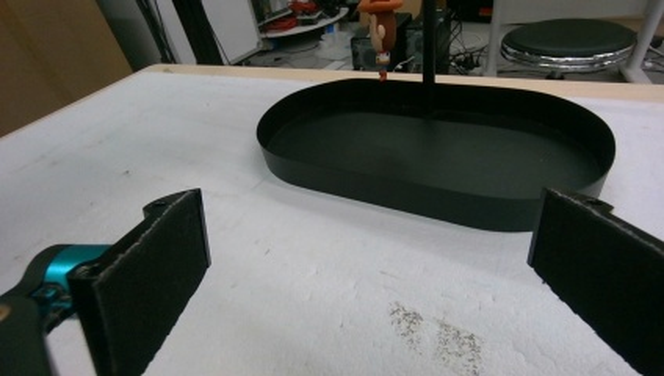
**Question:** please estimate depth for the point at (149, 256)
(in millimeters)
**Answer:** 67 mm

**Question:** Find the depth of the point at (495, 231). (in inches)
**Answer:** 8.9 in

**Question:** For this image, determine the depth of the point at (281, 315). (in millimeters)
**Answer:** 204 mm

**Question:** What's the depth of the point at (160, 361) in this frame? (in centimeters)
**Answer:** 19.4 cm

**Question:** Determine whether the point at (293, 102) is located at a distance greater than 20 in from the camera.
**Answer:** no

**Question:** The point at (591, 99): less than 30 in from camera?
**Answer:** yes

